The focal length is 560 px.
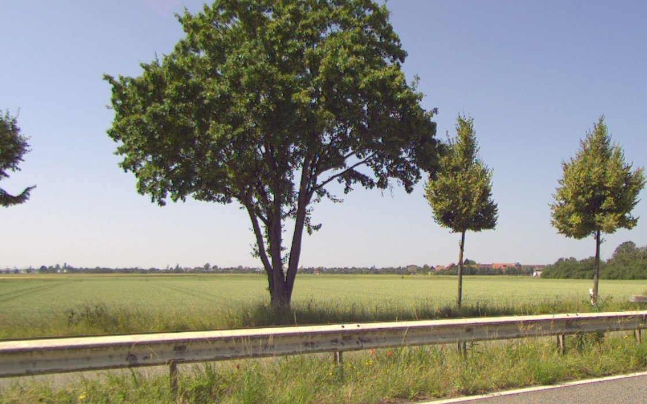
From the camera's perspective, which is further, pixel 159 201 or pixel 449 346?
pixel 159 201

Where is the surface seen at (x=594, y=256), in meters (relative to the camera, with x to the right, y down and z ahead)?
(15.94, 3.07, 32.26)

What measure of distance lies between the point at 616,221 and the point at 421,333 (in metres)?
28.5

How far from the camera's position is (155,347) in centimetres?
560

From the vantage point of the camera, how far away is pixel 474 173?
27320 millimetres

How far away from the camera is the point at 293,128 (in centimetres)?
1656

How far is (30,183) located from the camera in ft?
61.0

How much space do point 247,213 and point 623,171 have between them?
23.5 metres

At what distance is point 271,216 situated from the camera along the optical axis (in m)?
20.7

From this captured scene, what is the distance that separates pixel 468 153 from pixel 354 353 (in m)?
21.8

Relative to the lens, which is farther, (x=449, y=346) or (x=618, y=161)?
(x=618, y=161)

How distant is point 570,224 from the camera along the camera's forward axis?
31.8m

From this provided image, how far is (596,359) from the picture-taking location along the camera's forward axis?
25.4ft

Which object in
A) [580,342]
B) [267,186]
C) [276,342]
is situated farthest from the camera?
[267,186]

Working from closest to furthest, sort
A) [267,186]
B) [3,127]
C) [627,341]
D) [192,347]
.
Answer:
[192,347] < [627,341] < [3,127] < [267,186]

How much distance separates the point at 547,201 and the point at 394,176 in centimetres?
1572

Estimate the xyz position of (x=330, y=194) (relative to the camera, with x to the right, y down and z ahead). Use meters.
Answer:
(0.31, -0.28, 23.25)

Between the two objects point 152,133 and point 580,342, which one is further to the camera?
point 152,133

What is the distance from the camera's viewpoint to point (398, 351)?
739cm

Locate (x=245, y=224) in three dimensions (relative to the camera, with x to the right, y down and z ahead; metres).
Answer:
(-2.80, 0.82, 20.55)

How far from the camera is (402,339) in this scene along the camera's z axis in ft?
22.8

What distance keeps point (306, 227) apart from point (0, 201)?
9.87m

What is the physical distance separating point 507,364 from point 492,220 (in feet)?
69.7
